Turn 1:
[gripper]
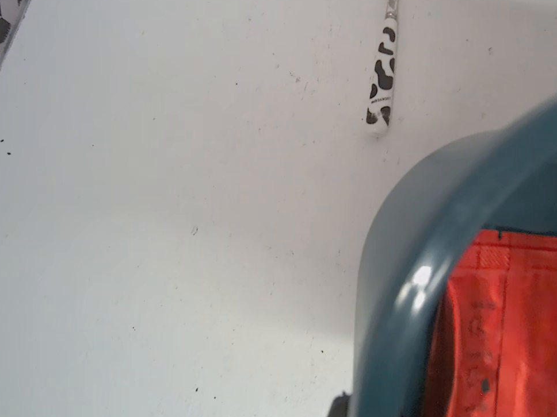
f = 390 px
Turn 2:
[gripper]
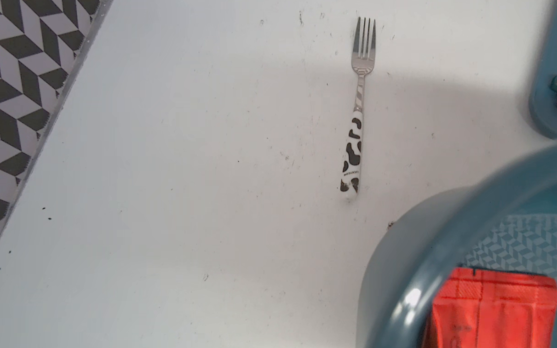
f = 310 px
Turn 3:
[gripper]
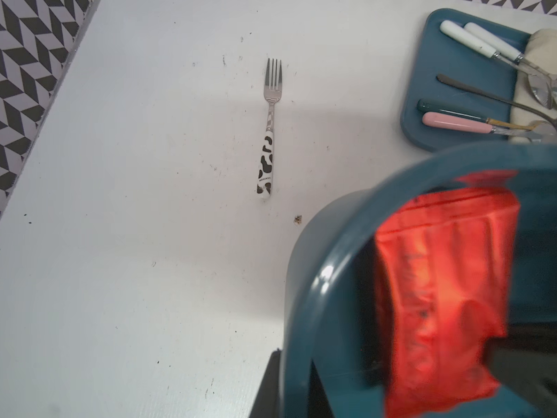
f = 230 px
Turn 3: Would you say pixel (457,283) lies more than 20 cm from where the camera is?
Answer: nope
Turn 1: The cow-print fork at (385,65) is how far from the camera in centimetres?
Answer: 27.1 cm
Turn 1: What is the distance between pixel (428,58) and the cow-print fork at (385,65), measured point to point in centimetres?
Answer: 3.5 cm
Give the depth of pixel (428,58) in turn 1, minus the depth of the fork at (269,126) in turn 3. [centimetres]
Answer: -4.6 cm
